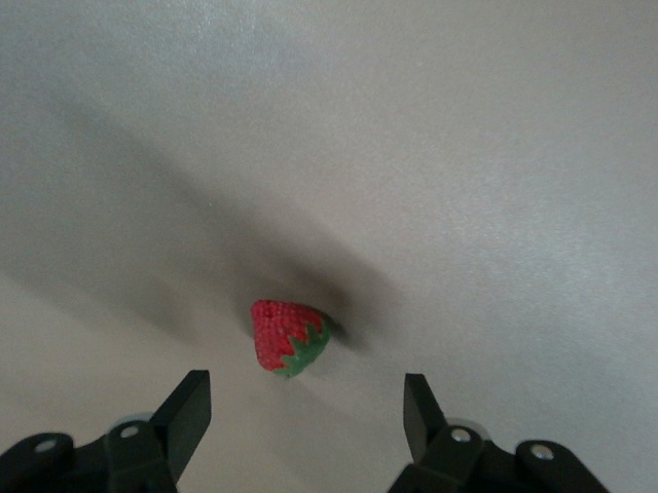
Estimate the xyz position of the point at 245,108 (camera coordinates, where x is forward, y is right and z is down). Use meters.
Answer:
(0.164, -0.036, -0.059)

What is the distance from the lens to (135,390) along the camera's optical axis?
0.196m

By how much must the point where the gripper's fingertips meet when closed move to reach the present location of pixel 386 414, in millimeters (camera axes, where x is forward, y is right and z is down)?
(31, 37, 18)

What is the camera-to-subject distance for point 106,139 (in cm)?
16.9

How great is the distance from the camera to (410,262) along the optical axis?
176 millimetres

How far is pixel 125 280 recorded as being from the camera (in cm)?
18.3

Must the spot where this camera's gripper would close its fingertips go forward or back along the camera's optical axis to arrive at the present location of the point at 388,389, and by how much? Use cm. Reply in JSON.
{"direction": "forward", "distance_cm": 2.7}

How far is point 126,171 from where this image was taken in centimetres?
17.2

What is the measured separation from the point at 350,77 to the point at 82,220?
0.436 ft

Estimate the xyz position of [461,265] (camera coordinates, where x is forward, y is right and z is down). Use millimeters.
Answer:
(176, 57, 6)

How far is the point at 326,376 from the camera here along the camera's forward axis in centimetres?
19.1

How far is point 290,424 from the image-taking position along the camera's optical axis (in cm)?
19.8

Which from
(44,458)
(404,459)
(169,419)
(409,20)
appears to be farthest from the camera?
(404,459)

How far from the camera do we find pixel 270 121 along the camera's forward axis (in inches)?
6.48

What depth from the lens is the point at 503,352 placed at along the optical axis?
185 mm

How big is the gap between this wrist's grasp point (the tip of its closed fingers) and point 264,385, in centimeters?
3.7

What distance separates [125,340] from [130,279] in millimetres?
31

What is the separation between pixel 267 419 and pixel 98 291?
10.2 cm

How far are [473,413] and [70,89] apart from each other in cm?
23.2

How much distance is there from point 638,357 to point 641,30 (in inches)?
5.51

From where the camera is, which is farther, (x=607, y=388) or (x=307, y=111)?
(x=607, y=388)

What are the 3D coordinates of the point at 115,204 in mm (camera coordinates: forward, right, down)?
(175, -96, -20)

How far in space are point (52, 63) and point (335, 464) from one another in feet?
0.734

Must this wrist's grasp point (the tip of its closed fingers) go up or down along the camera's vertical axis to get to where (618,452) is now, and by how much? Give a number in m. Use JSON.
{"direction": "down", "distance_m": 0.037}

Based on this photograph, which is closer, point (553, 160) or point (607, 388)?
point (553, 160)

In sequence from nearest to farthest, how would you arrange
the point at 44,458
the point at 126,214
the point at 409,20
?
the point at 44,458 → the point at 409,20 → the point at 126,214
